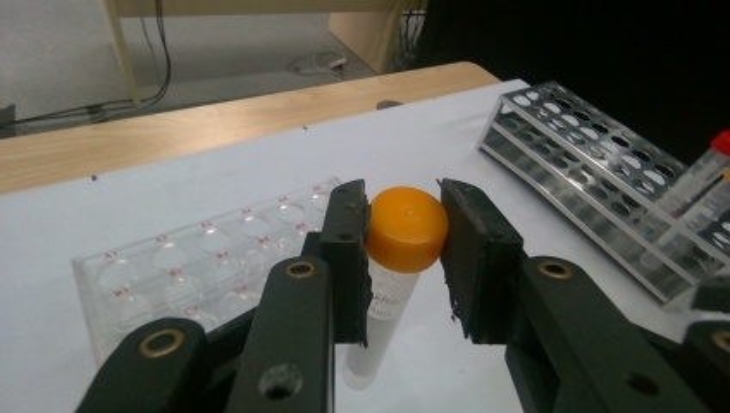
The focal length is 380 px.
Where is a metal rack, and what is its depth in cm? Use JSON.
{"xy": [589, 164], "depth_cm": 33.9}
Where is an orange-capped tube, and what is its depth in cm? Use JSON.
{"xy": [408, 221], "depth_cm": 10.0}
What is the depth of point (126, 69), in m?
1.392
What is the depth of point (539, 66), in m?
1.128
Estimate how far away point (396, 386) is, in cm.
24.1
